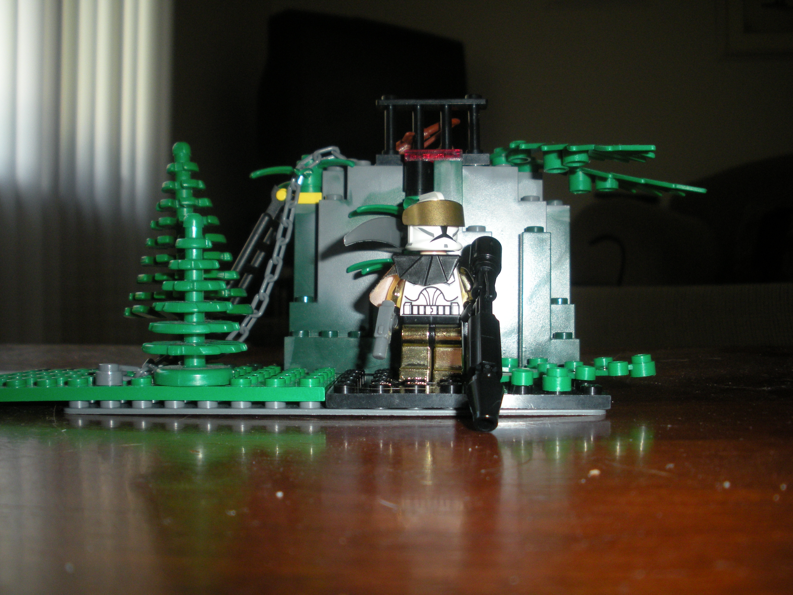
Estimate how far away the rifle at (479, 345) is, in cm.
18.1
